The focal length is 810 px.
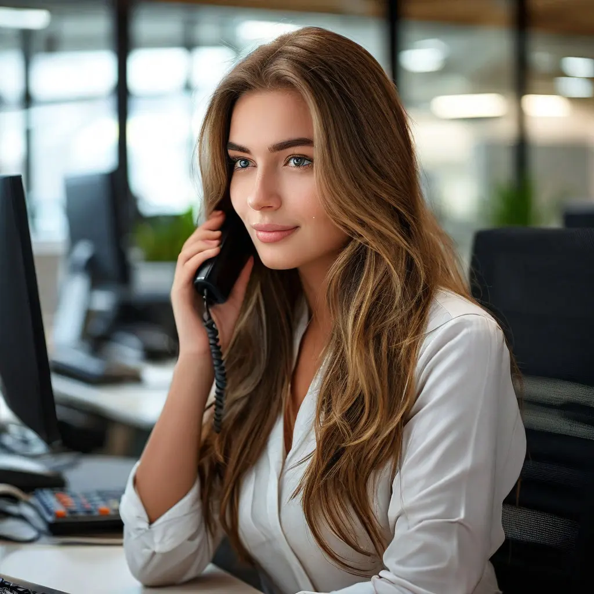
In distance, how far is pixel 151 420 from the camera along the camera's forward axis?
6.64ft

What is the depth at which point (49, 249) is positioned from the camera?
5.89m

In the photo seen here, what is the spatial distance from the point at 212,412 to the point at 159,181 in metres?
5.13

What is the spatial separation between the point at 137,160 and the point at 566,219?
4.82m

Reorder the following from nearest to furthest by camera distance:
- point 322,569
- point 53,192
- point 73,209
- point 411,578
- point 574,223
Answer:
point 411,578 < point 322,569 < point 574,223 < point 73,209 < point 53,192

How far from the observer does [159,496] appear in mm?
1305

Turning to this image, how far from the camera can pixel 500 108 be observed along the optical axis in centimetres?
682

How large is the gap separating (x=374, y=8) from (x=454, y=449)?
20.5 feet

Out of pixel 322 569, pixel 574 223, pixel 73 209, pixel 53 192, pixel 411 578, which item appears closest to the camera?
pixel 411 578

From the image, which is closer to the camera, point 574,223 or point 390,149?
point 390,149

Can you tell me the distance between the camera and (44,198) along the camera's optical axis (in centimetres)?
629

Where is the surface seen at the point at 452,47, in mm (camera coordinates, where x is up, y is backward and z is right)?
(2108, -6801, 1310)

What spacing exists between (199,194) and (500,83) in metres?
5.88

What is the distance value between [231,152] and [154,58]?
5.41 meters

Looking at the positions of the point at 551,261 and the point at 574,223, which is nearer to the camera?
the point at 551,261

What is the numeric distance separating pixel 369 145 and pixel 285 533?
591 mm

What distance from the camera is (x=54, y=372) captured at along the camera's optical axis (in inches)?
105

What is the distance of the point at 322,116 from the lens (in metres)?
1.15

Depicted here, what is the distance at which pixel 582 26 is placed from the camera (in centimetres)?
666

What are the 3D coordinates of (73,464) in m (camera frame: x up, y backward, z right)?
(-0.41, -1.94, -0.54)

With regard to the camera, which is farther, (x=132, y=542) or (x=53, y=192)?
(x=53, y=192)

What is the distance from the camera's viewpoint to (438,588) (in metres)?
1.01

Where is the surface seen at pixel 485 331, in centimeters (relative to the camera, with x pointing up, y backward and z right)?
(-5, -108, 25)
